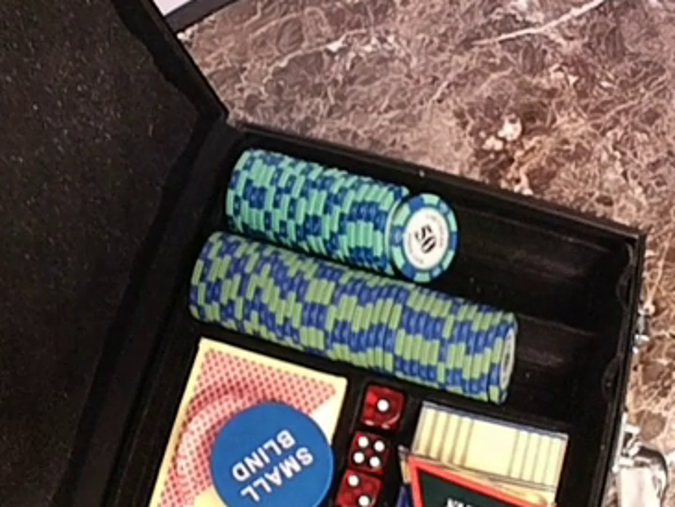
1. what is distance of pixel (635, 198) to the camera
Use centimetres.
It's about 32 centimetres away.
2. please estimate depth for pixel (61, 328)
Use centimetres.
Close to 23 centimetres.
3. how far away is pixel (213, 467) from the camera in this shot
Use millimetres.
Somewhere near 236 millimetres.
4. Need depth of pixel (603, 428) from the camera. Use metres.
Maybe 0.24 metres.
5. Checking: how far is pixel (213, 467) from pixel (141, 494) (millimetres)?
Best guess: 39 millimetres.
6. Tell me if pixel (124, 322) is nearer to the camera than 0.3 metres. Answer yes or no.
Yes.
